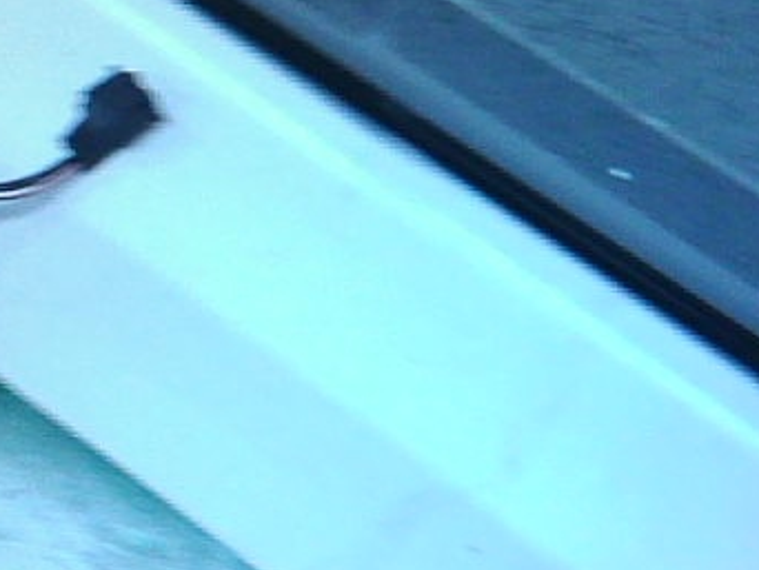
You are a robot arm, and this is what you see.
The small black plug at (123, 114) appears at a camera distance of 400 mm.
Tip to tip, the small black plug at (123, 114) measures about 34 mm.
